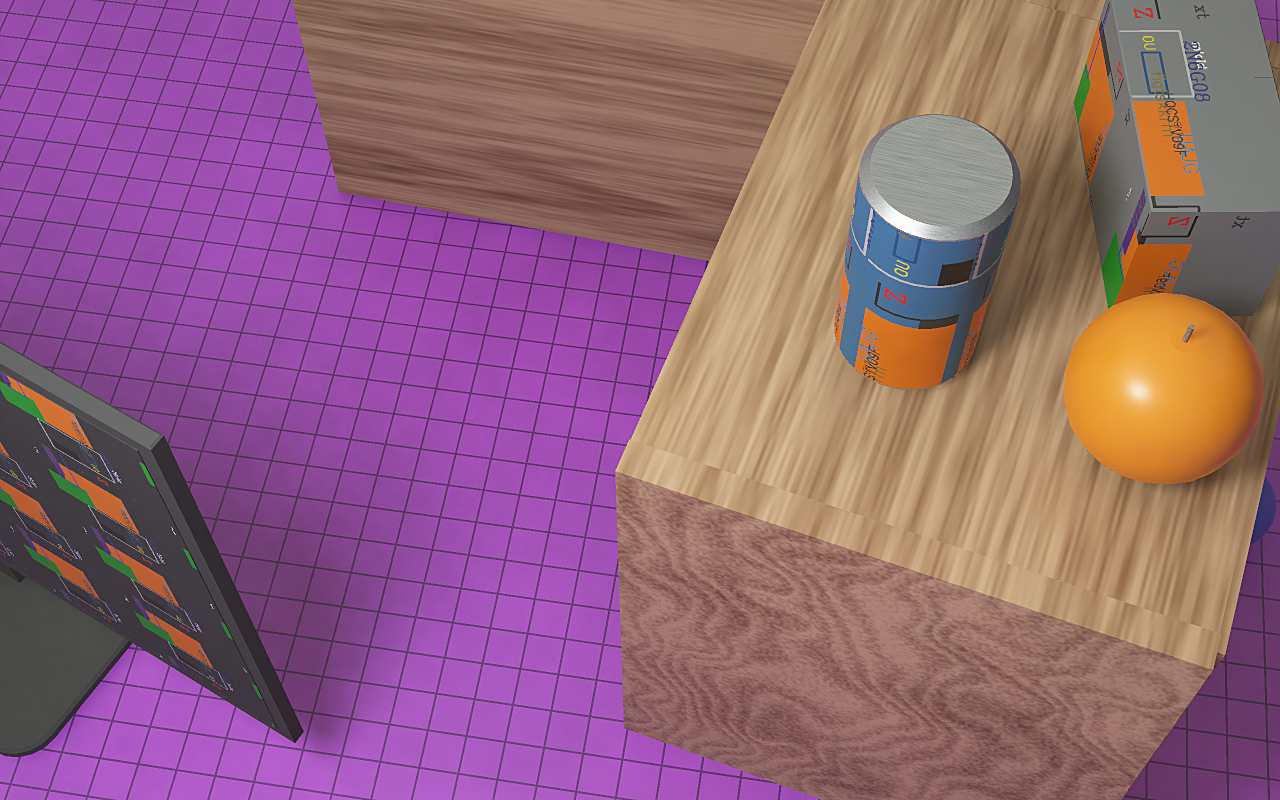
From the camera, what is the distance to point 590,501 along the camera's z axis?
113.1cm

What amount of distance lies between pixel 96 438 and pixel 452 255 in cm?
54.4

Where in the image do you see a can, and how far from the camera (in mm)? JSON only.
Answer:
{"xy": [923, 249], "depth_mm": 705}

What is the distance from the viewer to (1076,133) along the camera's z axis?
0.879 m

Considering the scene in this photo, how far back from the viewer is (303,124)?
129.7cm

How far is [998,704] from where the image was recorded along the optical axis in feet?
2.729

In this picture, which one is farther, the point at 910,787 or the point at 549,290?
the point at 549,290

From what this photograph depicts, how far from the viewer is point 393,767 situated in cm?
103.9

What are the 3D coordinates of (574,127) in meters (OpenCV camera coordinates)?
(-0.043, -0.177, 1.137)

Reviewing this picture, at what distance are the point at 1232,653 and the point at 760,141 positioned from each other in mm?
432

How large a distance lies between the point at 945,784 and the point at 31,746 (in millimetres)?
535

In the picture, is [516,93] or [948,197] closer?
[948,197]

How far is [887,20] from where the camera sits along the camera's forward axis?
92.0 centimetres

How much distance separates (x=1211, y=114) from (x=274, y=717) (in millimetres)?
565

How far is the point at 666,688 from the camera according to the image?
0.972m

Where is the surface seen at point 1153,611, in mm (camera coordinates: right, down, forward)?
(218, 90, 743)

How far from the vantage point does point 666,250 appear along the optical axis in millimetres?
1228

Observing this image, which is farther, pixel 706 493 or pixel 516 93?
pixel 516 93
